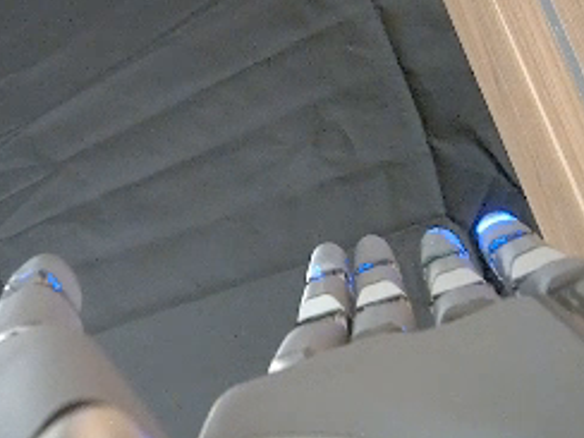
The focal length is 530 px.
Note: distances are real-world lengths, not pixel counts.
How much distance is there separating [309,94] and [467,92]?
211 mm

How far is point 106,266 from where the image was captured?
86.1 centimetres

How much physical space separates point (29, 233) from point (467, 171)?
717mm

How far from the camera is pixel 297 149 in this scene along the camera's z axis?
784 millimetres

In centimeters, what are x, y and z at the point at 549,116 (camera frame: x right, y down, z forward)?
(20.7, -7.9, 46.1)

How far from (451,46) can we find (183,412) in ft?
2.039

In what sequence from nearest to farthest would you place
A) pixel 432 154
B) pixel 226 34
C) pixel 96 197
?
pixel 432 154
pixel 226 34
pixel 96 197

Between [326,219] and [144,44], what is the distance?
0.395m

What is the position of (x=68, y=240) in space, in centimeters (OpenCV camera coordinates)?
(-39.0, 3.3, 87.7)

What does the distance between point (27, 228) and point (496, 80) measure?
767 mm

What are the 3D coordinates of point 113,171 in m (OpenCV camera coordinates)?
(-0.304, -0.075, 0.860)

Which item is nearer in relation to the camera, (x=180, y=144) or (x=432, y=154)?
(x=432, y=154)

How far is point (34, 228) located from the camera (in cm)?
89.1

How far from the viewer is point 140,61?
2.751 feet

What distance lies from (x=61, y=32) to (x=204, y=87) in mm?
288

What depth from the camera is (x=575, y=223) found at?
510 millimetres

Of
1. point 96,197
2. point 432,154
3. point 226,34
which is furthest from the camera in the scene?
point 96,197

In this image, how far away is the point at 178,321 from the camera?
827mm

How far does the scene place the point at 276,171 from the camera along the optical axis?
2.604 feet

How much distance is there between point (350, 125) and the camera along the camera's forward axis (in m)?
0.762

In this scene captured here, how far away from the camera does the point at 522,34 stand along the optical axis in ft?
1.454

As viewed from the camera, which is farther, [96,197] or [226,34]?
[96,197]
